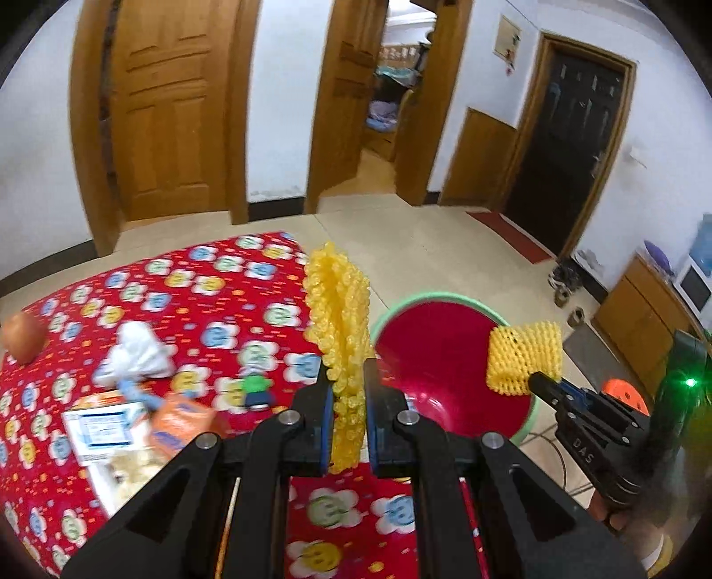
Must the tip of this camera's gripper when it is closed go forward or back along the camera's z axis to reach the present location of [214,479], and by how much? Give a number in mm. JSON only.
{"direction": "back", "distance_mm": 81}

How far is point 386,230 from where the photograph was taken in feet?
5.448

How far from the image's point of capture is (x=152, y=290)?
0.288 metres

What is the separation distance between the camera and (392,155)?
114.57 inches

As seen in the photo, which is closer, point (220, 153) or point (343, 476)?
point (343, 476)

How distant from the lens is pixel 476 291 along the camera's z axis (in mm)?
1350

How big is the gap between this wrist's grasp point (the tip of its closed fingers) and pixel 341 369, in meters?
0.031

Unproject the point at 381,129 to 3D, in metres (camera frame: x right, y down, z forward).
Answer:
(0.365, -2.094, 3.004)

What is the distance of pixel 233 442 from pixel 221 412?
0.168 m

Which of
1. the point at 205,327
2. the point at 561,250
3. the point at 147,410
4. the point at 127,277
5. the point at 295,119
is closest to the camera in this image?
the point at 147,410

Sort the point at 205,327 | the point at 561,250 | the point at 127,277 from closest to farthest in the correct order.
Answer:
the point at 205,327 < the point at 127,277 < the point at 561,250

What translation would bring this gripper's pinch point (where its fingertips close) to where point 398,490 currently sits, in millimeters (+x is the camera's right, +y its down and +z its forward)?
(36, 122, 46)

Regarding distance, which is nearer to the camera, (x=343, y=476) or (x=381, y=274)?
(x=343, y=476)

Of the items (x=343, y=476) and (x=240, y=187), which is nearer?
(x=343, y=476)

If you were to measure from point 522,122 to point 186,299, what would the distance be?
9.035ft

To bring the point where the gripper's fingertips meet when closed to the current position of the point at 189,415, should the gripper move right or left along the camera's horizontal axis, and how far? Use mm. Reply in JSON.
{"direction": "left", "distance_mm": 114}

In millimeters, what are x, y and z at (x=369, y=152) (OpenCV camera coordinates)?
(211, -1787, 3111)

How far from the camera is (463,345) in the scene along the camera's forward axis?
0.421 metres

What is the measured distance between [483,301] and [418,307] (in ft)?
3.533

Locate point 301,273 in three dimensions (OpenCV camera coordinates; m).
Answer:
(-0.067, -0.029, 0.358)

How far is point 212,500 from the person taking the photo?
0.044m

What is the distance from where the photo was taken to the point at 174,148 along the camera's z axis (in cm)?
117.4

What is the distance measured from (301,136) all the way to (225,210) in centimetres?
66.8

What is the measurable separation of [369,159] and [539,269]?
86.72 inches

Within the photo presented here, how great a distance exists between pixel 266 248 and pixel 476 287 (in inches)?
49.81

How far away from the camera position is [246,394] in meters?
0.209

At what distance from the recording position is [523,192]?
209.7 centimetres
